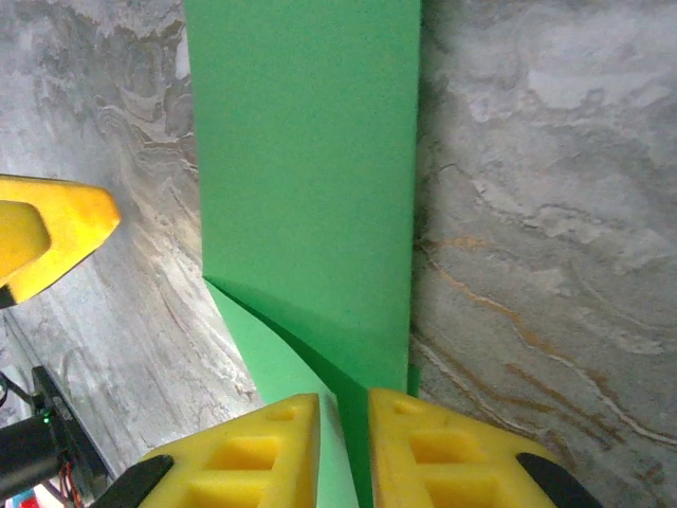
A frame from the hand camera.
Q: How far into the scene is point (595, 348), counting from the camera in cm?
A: 7.4
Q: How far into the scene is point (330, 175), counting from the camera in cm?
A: 10.8
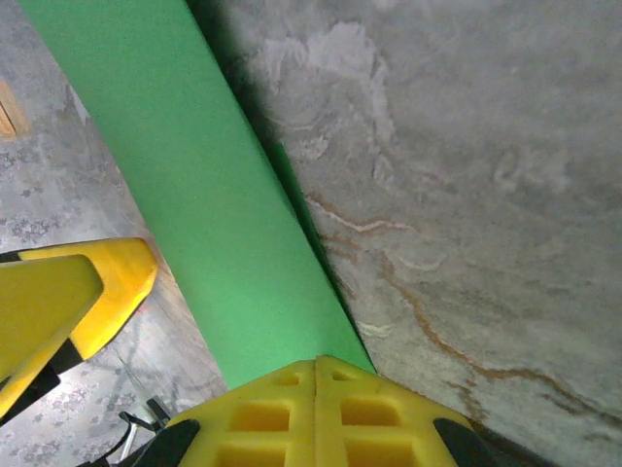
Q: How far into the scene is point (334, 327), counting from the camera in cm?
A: 8.1
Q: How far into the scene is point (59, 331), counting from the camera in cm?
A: 11.7
